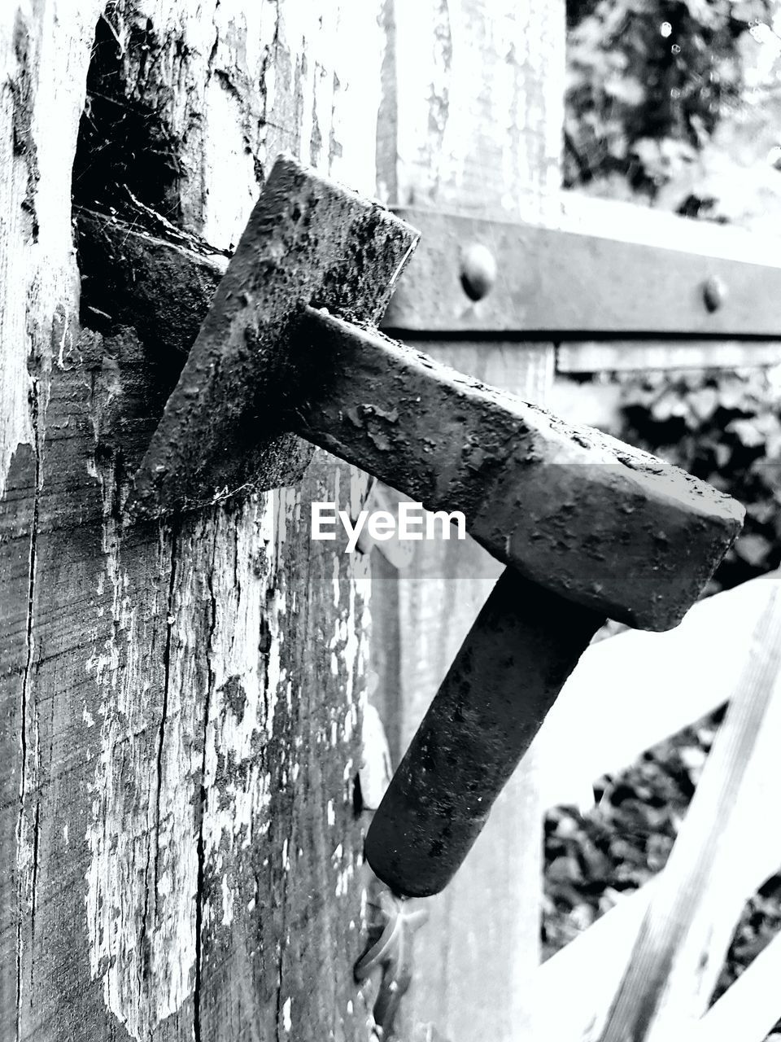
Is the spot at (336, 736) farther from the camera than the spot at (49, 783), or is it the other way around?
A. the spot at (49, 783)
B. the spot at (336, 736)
B. the spot at (336, 736)
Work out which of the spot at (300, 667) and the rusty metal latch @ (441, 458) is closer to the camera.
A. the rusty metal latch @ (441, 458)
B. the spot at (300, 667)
A. the rusty metal latch @ (441, 458)
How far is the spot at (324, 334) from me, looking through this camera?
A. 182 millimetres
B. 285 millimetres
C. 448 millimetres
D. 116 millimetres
B. 285 millimetres
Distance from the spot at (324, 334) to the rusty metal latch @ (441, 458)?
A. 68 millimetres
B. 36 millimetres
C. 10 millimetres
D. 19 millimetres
B. 36 millimetres
